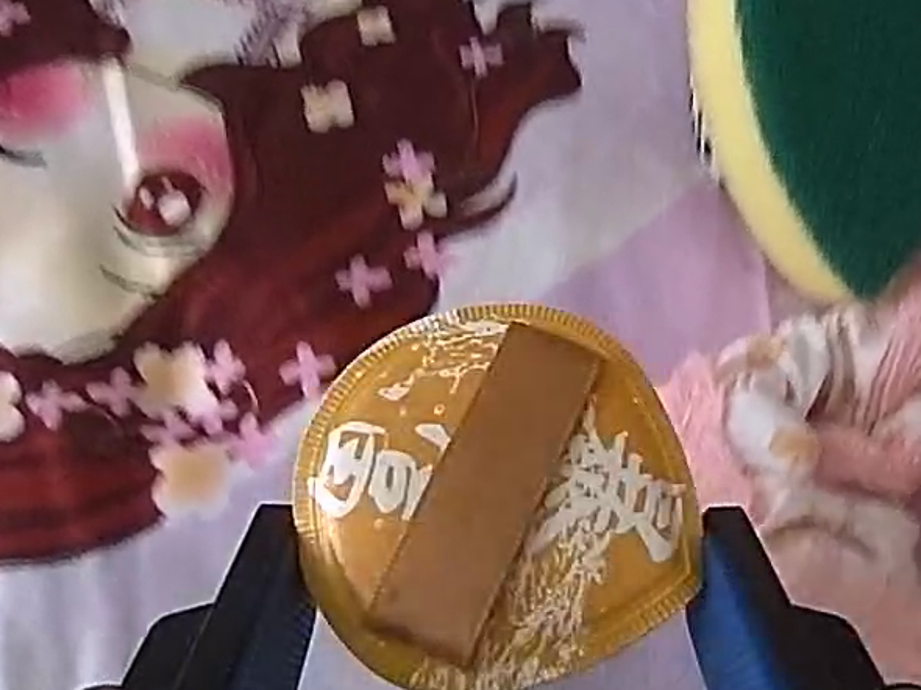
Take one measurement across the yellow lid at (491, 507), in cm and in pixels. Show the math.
Physical size ≈ 4.9 cm
Endpoints: (424, 320), (553, 680)
Apparent size = √((553 - 424)² + (680 - 320)²) = 382 px
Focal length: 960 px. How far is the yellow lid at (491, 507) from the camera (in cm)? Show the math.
Depth = focal length × physical size / apparent size = 960 × 4.9 / 382 = 12.3 cm
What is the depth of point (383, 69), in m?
0.239
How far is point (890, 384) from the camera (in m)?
0.185
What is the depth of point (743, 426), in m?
0.173
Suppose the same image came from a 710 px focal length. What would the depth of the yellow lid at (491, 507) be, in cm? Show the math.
Depth = focal length × physical size / apparent size = 710 × 4.9 / 382 = 9.1 cm
